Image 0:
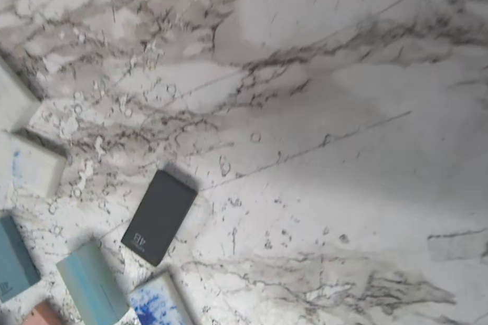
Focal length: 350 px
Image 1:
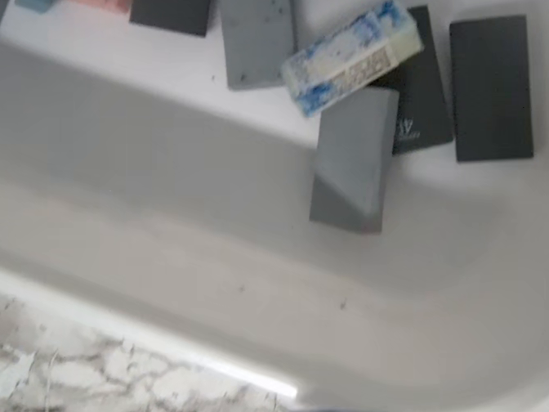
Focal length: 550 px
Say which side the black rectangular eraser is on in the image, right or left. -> Right.
